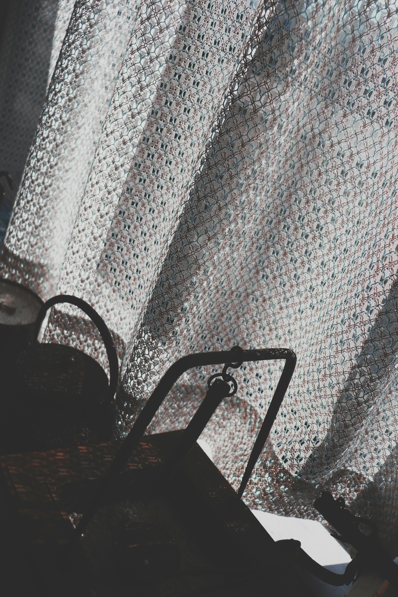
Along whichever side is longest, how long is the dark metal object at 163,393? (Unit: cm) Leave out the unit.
20.3

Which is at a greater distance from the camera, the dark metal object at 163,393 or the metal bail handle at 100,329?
metal bail handle

